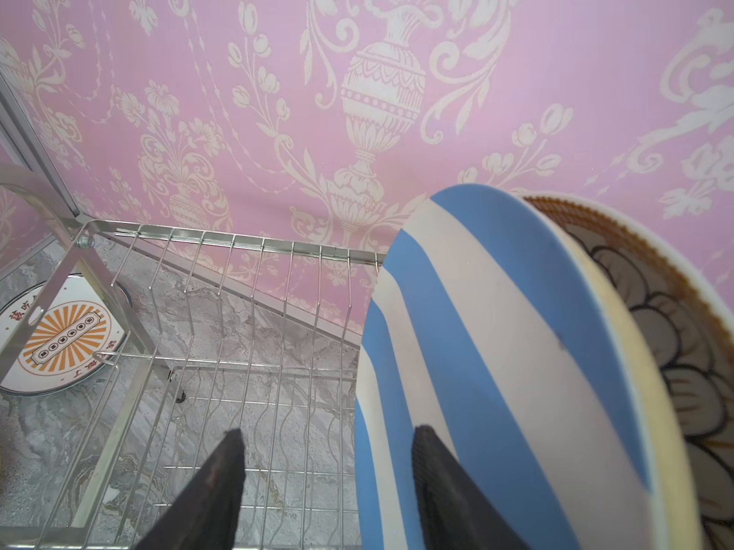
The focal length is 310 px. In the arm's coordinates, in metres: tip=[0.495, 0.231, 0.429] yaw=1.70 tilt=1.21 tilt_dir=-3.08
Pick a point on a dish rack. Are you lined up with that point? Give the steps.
Dish rack: pixel (250, 398)
Where the gripper would land, going straight down: (276, 541)
Offset right in the picture ≈ -0.061 m
Offset up in the picture ≈ 0.164 m
Picture right, in the arm's axes = (cos(yaw), sin(yaw)) = (cos(1.70), sin(1.70)) = (-0.129, 0.992)
Picture up, in the arm's axes = (-sin(yaw), cos(yaw)) = (-0.992, -0.129)
Move = offset right · picture right + offset up · picture up = -0.061 · (-0.129, 0.992) + 0.164 · (-0.992, -0.129) = (-0.155, -0.082) m
Goal = tip + move = (0.495, 0.231) + (-0.155, -0.082) = (0.340, 0.149) m
Distance to move = √((-0.155)² + (-0.082)²) = 0.175 m
Lined up (within 0.02 m)? 0.175 ≥ 0.02, so no
